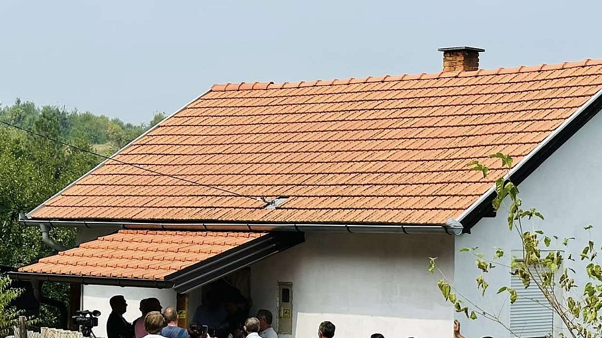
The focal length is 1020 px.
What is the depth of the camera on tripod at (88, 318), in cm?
1264.1
